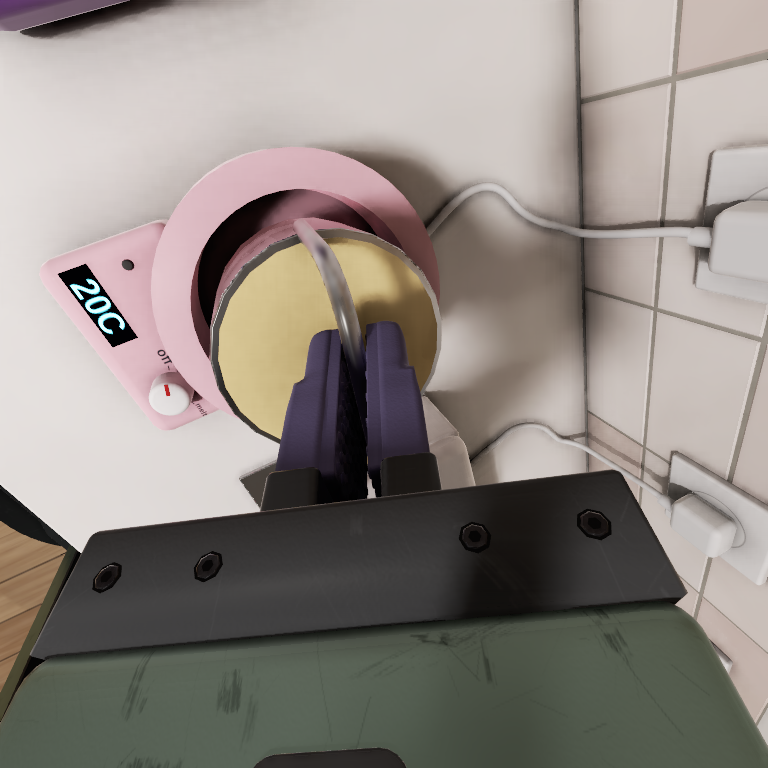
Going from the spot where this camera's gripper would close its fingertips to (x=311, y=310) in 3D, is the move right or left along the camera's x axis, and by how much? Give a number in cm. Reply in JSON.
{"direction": "left", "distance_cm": 2.0}

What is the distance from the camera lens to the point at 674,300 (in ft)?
0.945

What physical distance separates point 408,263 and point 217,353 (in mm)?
77

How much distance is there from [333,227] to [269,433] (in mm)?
83

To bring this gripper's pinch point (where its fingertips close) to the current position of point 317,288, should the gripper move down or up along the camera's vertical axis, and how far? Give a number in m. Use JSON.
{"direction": "up", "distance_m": 0.029}

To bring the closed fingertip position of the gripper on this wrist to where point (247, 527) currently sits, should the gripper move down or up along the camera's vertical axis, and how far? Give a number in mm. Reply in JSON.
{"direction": "down", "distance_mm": 29}

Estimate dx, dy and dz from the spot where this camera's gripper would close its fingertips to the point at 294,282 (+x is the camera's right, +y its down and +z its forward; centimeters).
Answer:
(-2.5, -3.1, 0.4)

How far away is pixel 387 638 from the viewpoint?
0.052 m

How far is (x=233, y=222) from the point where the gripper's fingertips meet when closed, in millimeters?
129

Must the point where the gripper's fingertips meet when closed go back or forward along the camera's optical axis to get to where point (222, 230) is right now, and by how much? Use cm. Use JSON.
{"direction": "forward", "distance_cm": 7.1}

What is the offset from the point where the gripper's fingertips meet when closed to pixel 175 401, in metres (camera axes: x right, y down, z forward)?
(-0.120, 0.015, 0.105)

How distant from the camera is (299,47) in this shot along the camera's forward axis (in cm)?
22.7

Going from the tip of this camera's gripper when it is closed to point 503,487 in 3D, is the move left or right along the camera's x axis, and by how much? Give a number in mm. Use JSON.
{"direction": "right", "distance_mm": 26}

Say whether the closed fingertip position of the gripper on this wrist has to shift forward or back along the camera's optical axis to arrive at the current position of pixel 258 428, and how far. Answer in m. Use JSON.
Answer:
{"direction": "forward", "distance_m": 0.024}

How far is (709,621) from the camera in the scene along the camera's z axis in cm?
40.2

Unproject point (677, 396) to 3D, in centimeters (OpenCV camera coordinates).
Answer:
(24.2, 1.0, 32.1)

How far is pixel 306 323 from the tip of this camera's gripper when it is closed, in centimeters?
3.1

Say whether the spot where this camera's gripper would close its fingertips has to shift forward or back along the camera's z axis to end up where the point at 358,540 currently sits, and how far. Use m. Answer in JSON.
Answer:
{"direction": "back", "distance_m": 0.069}

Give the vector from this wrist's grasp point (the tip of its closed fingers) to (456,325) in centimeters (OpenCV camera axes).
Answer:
(7.0, -4.7, 21.2)

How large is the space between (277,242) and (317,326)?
32mm
